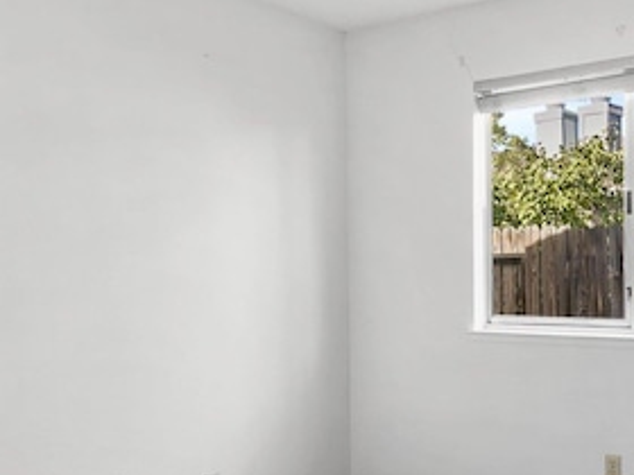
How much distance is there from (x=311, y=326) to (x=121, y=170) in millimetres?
1325

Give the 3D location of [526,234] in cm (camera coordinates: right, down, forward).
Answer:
(106, -2, 387)

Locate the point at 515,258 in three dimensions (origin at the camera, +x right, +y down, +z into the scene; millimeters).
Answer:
(1006, 108, 3899)

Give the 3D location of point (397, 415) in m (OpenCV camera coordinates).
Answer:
(0.43, 0.95, 4.17)

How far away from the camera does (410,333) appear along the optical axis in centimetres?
412

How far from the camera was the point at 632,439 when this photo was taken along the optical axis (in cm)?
326

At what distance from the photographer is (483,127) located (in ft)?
13.0

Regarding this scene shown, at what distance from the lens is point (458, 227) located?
3.96 meters

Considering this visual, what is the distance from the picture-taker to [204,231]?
368 centimetres

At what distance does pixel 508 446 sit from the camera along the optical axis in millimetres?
3707

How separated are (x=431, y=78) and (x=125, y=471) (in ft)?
7.71

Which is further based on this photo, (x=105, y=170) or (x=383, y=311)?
(x=383, y=311)

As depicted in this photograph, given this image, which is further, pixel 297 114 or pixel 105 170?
pixel 297 114

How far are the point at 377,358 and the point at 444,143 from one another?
3.98 ft

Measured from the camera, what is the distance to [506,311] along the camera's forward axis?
12.9 ft

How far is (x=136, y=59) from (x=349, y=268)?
160 centimetres

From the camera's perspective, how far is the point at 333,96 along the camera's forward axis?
14.4 feet

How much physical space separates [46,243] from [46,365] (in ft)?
1.46

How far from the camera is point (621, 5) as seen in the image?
3.38 meters

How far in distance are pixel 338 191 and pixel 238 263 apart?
82 centimetres

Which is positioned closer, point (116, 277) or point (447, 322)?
point (116, 277)
